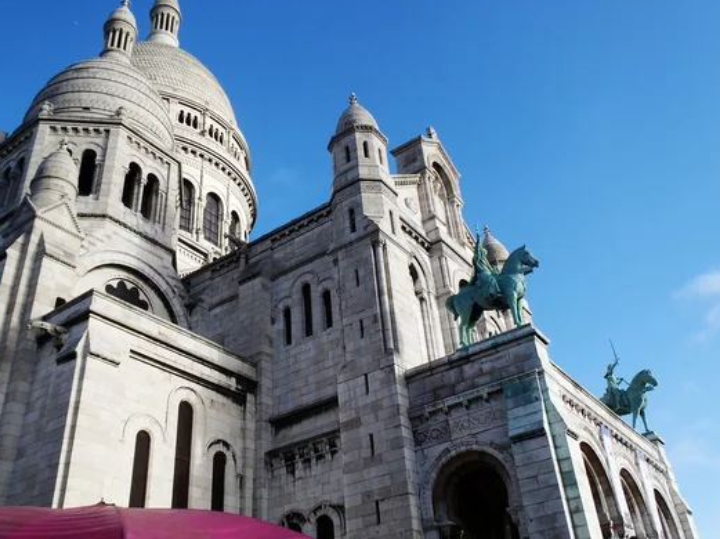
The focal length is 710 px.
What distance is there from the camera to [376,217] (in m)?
26.3

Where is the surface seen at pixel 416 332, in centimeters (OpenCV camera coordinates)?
(206, 228, 2587)

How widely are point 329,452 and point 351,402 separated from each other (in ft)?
5.84

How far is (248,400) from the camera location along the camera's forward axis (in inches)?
1020

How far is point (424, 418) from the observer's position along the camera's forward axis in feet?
72.4

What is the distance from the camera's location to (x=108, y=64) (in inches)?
1371

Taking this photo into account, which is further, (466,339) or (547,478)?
(466,339)

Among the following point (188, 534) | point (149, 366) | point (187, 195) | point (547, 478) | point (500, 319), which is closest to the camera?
point (188, 534)

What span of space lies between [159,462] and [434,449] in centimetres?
831

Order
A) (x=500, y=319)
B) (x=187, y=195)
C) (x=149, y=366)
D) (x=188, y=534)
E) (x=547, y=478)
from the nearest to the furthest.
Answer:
(x=188, y=534), (x=547, y=478), (x=149, y=366), (x=500, y=319), (x=187, y=195)

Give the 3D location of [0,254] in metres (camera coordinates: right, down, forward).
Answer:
(-12.10, -0.49, 23.72)

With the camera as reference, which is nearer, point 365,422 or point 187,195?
point 365,422

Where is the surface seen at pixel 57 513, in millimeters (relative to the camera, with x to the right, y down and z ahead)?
(-3475, 2800, 8165)

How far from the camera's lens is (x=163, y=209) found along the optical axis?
32.4m

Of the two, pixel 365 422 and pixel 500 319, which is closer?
pixel 365 422

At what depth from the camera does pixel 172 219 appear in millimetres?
32566

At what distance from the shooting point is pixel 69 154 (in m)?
29.0

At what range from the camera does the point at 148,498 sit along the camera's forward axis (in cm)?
2063

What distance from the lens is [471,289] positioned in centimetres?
2373

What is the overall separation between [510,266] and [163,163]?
59.5ft

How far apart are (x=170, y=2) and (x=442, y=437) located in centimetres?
5146

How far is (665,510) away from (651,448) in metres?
2.36

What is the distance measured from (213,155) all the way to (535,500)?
33.6 metres
